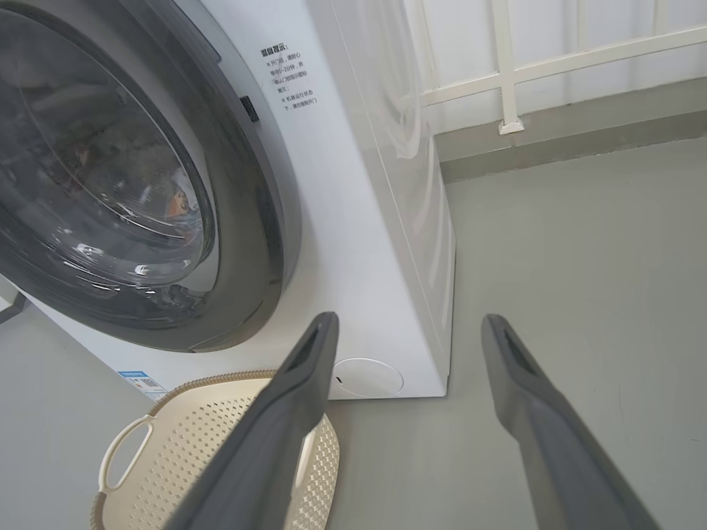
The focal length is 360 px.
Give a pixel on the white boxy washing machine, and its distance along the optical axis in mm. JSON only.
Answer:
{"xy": [370, 258], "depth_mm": 357}

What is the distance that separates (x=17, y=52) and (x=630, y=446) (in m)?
0.688

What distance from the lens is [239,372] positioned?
1.805 ft

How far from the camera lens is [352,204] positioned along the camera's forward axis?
1.062 feet

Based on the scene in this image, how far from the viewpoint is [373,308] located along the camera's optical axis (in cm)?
40.0

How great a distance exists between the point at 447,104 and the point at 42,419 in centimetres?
124.0

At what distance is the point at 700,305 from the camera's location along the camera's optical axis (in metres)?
0.430

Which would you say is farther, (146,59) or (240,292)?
(240,292)

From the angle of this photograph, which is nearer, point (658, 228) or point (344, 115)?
point (344, 115)

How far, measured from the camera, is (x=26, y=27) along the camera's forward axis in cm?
28.2

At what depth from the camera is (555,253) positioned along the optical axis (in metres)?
0.625

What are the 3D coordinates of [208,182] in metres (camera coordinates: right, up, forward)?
(-0.111, 0.064, 0.294)

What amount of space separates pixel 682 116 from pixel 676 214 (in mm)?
343

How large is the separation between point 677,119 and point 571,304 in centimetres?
62.4

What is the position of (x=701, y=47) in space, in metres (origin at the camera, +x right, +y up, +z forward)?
(0.899, 0.570, 0.779)

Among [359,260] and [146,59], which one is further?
[359,260]

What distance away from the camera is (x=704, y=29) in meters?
0.710

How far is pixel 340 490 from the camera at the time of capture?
0.454 metres
